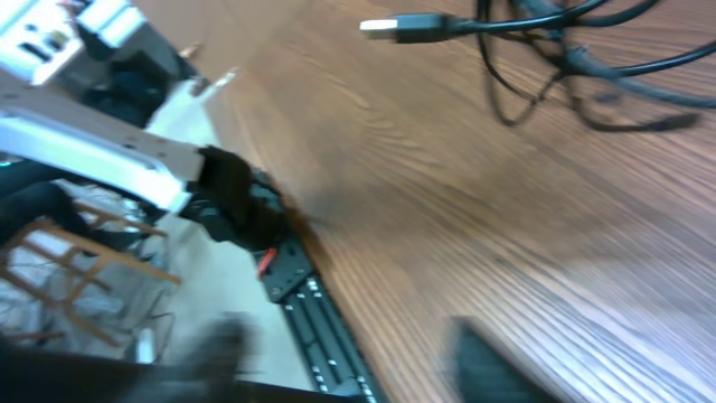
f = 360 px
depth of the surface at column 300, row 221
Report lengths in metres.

The surface at column 300, row 221 sits about 0.522m away.

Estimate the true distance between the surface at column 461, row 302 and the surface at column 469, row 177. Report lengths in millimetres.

About 147mm apart.

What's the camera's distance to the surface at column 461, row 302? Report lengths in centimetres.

I'd estimate 35.6cm.

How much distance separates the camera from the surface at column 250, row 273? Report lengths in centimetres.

It's roughly 165.7cm from the lens.

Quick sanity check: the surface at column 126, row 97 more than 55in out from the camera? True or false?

True

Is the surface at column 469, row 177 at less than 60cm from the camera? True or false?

True

